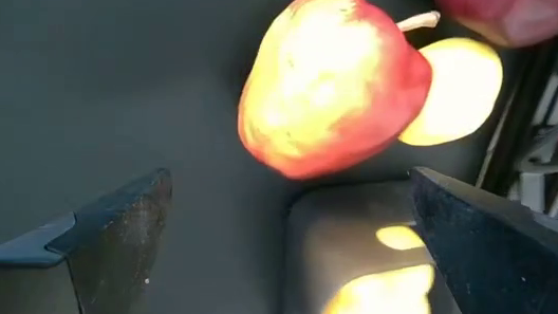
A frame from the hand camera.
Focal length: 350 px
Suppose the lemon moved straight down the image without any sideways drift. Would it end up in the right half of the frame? Yes.
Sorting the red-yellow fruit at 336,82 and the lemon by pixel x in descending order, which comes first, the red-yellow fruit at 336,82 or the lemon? The lemon.
